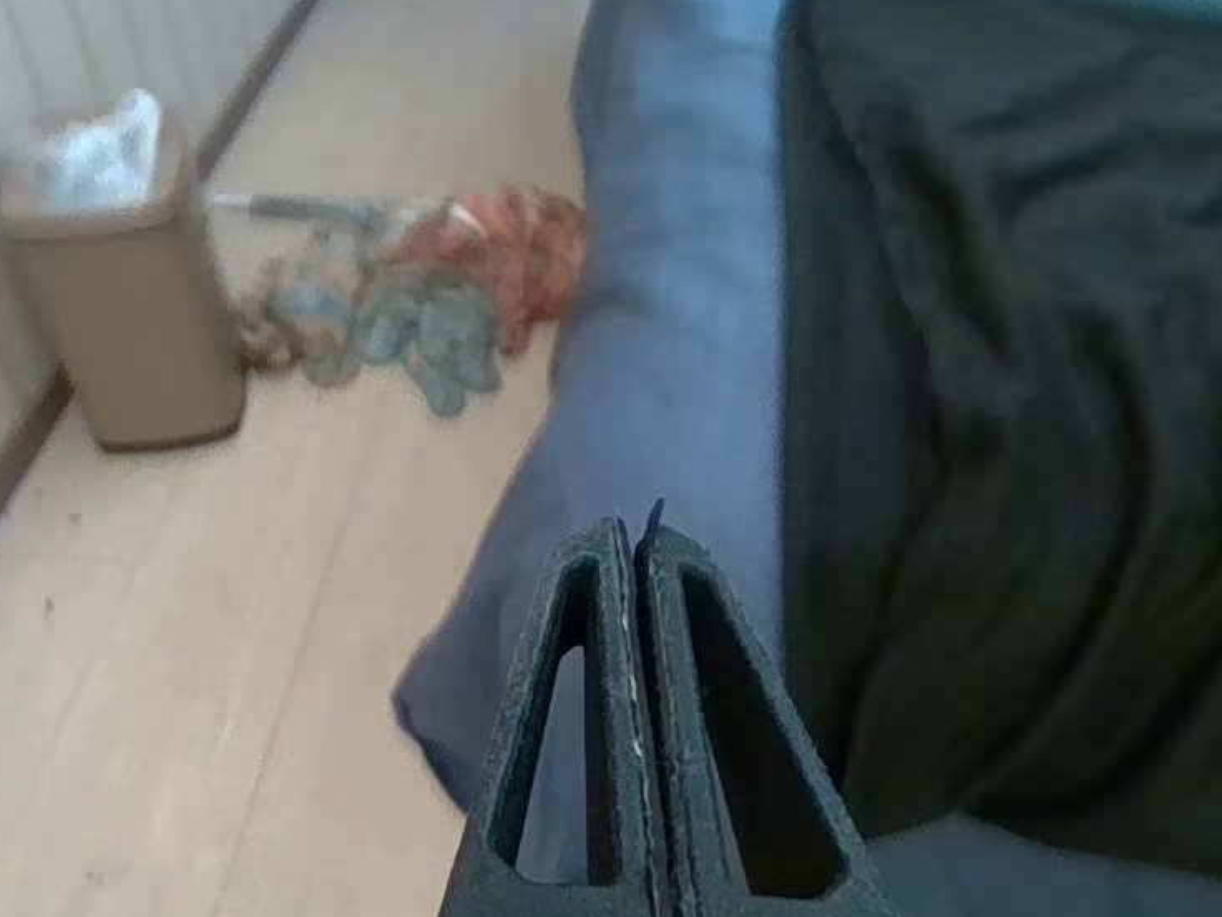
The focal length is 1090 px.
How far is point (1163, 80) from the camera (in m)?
0.476
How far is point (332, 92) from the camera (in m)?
1.766
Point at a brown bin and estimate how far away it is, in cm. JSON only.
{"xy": [123, 269], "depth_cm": 109.9}
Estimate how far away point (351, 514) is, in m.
1.230
